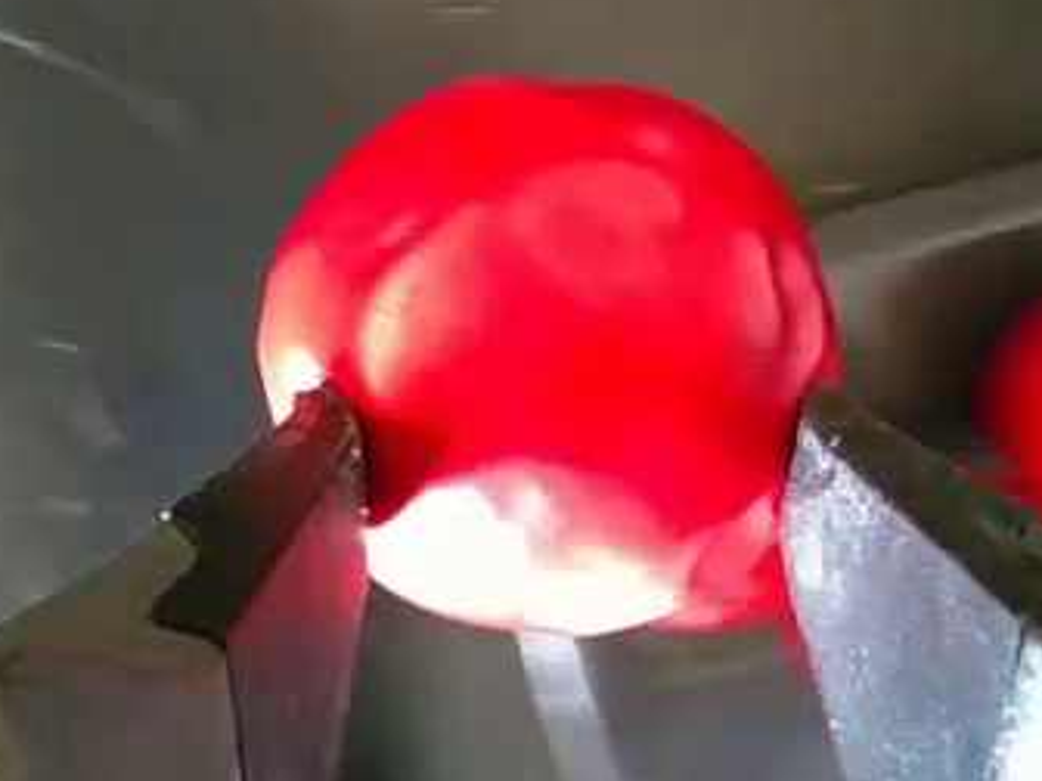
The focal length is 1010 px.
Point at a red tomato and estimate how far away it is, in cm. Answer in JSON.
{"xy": [547, 289], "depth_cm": 9.9}
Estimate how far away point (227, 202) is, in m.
0.26
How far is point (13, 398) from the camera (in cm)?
26.3
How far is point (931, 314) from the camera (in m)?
0.27
